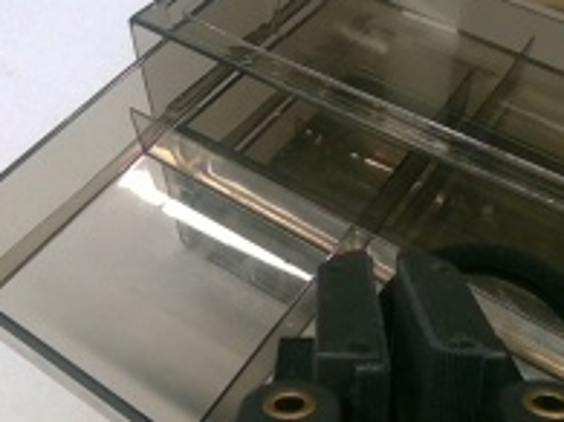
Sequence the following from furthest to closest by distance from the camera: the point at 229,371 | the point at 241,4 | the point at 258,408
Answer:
1. the point at 229,371
2. the point at 241,4
3. the point at 258,408

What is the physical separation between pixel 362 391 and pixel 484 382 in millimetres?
15

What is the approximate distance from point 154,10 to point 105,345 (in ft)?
0.38

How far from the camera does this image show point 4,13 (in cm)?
35.4

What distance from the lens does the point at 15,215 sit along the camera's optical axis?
15.2cm

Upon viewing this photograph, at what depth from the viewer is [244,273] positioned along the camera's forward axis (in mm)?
243

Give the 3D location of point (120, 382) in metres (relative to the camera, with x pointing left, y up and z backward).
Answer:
(0.055, -0.059, -0.215)

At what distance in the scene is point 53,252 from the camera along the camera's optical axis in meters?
0.25

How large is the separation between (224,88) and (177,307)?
3.52 inches

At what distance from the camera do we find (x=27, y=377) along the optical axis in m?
0.22

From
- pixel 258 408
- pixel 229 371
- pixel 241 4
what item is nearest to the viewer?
pixel 258 408

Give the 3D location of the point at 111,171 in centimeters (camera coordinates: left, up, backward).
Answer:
(4.7, 1.0, -17.7)

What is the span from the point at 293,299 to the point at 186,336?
0.136ft

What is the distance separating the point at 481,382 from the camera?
73mm

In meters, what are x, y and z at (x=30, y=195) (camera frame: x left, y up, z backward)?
(0.060, 0.003, -0.154)

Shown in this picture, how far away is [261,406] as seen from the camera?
69 mm

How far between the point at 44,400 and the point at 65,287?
4.5 cm

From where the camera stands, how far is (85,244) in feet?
0.83

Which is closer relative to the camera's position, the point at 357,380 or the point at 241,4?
the point at 357,380

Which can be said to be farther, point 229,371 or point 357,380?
point 229,371

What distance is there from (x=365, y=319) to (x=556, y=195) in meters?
0.07

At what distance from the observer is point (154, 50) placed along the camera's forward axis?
0.566ft
